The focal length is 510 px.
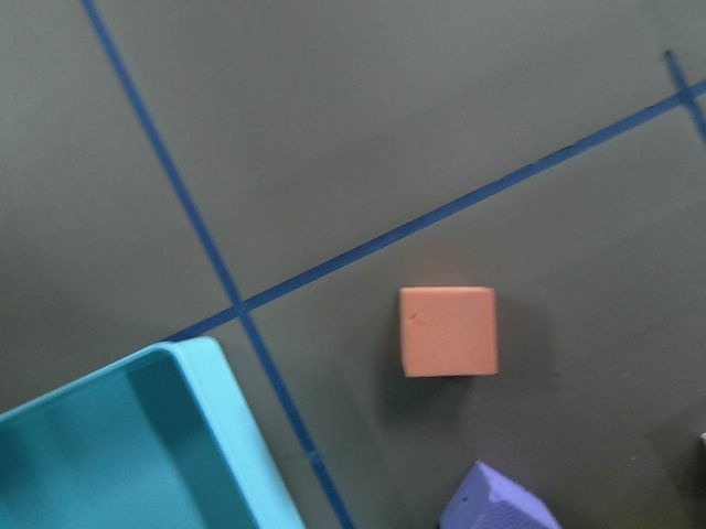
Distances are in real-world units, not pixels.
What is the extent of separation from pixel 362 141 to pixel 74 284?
0.26 m

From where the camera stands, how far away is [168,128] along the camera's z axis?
0.42 metres

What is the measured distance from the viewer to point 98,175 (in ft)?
1.38

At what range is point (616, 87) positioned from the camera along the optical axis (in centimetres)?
41.0

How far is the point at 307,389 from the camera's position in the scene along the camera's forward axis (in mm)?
419

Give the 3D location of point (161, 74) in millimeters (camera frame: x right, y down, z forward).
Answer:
(-157, -158, 420)

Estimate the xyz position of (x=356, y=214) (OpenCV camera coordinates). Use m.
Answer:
(0.003, -0.043, 0.416)

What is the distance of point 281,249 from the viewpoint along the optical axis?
16.46 inches

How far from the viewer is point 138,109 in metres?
0.42

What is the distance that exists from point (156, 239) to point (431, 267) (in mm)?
226

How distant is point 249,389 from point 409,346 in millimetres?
145

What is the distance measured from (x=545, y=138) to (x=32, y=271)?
0.43 m

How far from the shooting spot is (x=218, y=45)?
418 mm

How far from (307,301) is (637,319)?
265 millimetres

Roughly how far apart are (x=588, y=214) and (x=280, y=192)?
0.25 meters

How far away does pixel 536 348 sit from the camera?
16.27 inches

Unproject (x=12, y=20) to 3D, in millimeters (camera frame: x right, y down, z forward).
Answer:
(-283, -206, 423)

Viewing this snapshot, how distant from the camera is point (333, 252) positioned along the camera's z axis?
1.369 feet
